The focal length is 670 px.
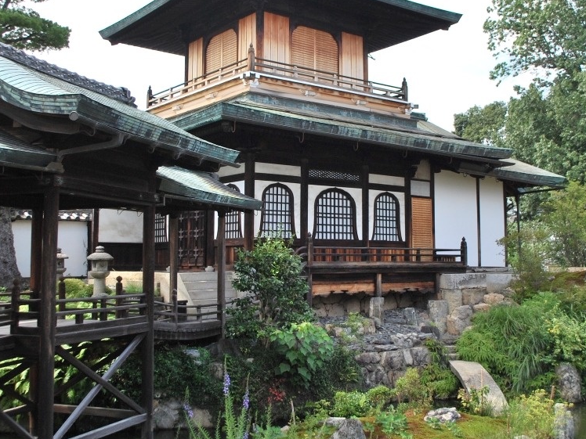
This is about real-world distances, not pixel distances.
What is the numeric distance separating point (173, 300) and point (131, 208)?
7.23 feet

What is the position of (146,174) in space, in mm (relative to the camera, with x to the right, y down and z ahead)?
(-2381, -740, 10848)

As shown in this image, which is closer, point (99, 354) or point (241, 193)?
point (99, 354)

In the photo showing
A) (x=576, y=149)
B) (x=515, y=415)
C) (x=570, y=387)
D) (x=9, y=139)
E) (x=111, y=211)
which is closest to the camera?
(x=9, y=139)

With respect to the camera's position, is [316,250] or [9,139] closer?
[9,139]

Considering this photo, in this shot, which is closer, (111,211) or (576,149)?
(111,211)

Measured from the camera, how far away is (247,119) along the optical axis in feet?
48.4

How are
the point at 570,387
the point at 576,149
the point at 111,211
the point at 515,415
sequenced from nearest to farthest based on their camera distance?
the point at 515,415 → the point at 570,387 → the point at 111,211 → the point at 576,149

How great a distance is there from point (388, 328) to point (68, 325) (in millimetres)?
8717

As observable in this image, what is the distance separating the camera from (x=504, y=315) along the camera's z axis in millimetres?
16395

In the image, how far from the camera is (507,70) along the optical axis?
32.9m

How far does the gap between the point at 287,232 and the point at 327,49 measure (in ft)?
20.4

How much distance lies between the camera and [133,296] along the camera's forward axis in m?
10.9

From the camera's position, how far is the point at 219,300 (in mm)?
13282

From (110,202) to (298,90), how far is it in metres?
8.89

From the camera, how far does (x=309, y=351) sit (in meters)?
12.7

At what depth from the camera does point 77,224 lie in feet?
80.1

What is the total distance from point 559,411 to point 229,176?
918cm

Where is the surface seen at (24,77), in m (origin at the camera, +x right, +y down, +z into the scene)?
(-3.57, -1.90, 8.87)

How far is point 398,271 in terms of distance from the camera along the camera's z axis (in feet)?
58.0

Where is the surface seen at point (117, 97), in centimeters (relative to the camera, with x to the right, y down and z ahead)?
(-317, -221, 1204)

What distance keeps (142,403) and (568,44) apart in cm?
2701

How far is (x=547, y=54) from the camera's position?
32.0m
